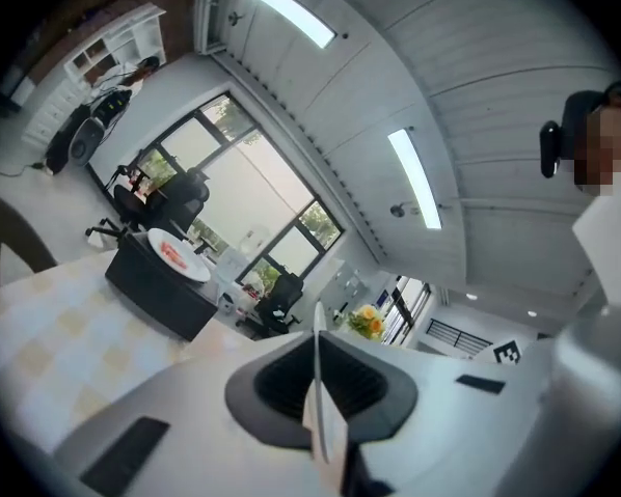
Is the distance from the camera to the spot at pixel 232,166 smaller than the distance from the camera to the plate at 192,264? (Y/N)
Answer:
N
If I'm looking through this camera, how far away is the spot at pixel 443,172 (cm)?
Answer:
Around 132.7 centimetres
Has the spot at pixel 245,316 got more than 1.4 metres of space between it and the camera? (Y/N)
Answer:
Y
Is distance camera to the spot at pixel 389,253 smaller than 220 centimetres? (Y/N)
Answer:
N
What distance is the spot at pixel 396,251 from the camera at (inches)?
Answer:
Around 123.2 inches
